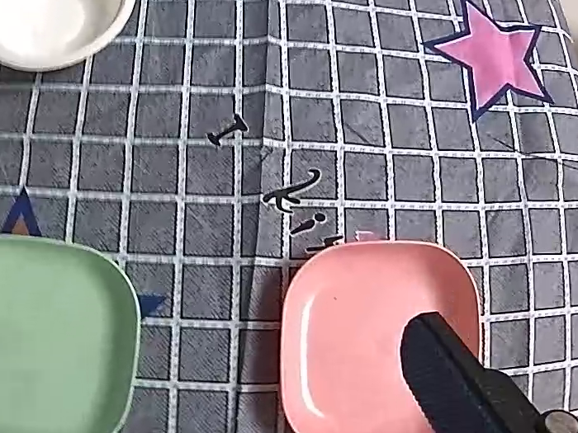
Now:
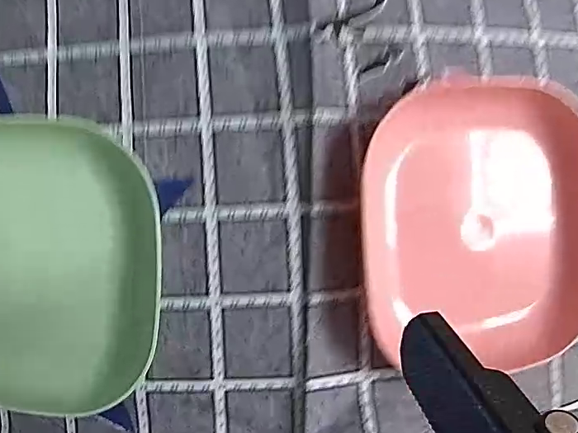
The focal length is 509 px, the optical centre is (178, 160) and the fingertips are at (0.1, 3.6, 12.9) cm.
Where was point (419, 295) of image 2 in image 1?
[322, 394]
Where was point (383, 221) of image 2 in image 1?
[299, 338]
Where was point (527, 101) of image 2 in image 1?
[420, 256]
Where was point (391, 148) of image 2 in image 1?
[309, 286]
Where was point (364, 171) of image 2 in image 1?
[286, 302]
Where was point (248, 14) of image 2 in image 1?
[217, 183]
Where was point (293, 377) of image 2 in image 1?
out of view
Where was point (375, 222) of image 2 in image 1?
[292, 339]
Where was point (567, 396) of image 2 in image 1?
out of view
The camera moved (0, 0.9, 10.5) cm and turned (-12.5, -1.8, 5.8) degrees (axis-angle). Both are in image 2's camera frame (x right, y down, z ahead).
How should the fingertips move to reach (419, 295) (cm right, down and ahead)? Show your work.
Match in image 1: (322, 394)
Lens distortion: significant, but it mostly cancels in the depth
With the camera's turn undone = (322, 394) rotated by (12.5, 1.8, -5.8) degrees = (345, 257)
Parallax in x = 345 - 419 = -74 px
Pixels from centre = 345 - 178 = 167 px
Depth = (focal length * move right - pixels from centre * move ahead) / parallax = (509 * 0 - 167 * 10.5) / (-74) = (0 - 1753.5) / (-74) = -1753.5 / (-74) = 23.7 cm
Right of the camera ≈ 12.6 cm
Down from the camera ≈ 7.0 cm
From the fingertips = (right, down, depth) - fingertips = (12.6, 7.0, 23.7) - (0.1, 3.6, 12.9) = (12.5, 3.4, 10.8) cm
Would the fingertips close on that exact spot? no
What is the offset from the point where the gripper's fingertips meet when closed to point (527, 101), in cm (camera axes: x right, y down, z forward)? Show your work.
Match in image 1: (420, 256)
Lens distortion: too large to triangulate
Depth ≈ 22.4 cm
Right of the camera ≈ 18.6 cm
Down from the camera ≈ -3.2 cm
From the fingertips = (right, down, depth) - fingertips = (18.6, -3.2, 22.4) - (0.1, 3.6, 12.9) = (18.5, -6.8, 9.5) cm
Would the fingertips close on that exact spot? no
